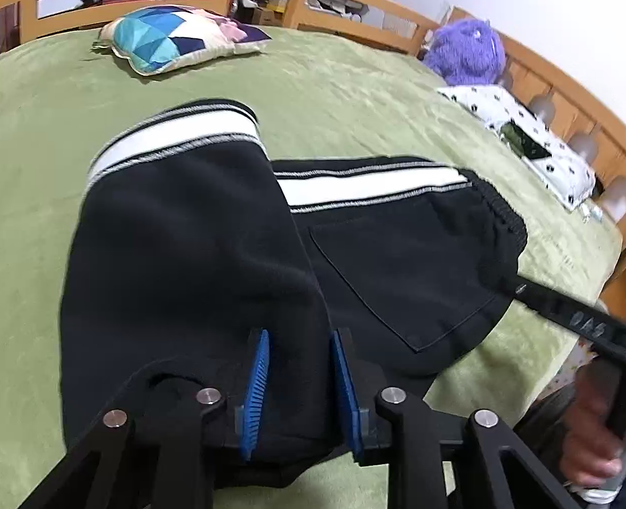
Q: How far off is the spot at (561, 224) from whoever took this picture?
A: Roughly 0.578 m.
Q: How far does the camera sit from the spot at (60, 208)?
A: Roughly 0.233 m.
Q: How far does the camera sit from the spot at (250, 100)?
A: Roughly 0.471 m.
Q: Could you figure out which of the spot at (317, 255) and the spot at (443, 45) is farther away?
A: The spot at (443, 45).
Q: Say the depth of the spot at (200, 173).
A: Roughly 0.182 m.
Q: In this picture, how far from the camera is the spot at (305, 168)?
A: Roughly 0.329 m.
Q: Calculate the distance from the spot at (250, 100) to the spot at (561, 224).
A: Roughly 0.744 m.
